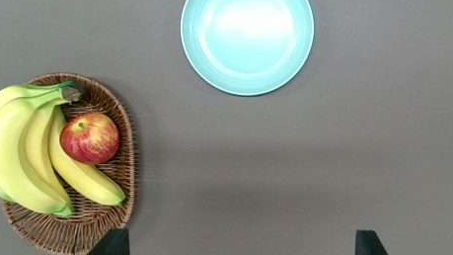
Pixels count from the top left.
If air were blown at the apple from the photo's middle outward, which way would the apple be pushed, left or right? -> left
To slide the apple away from the centre of the photo, which side of it should I push, left or right? -> right
